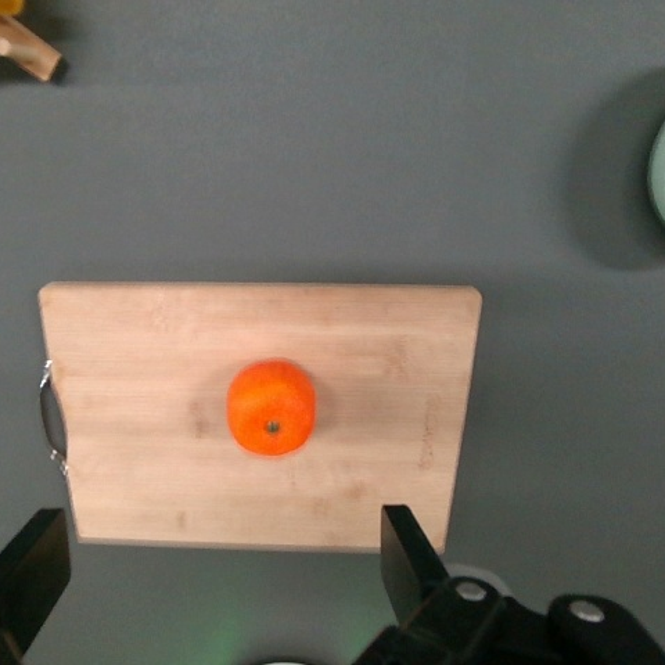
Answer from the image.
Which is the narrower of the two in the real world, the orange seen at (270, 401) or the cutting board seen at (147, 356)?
The orange
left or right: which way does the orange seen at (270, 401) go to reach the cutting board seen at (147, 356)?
Left
